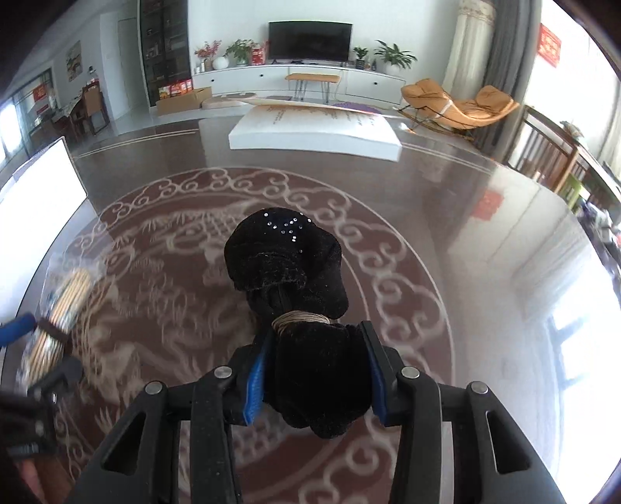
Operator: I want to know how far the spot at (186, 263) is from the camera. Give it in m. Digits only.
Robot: 0.146
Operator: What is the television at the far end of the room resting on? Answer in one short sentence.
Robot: The television is on a long white cabinet.
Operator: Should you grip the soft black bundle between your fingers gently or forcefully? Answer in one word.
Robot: Gently
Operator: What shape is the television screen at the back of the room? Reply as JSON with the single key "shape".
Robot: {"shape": "rectangle"}
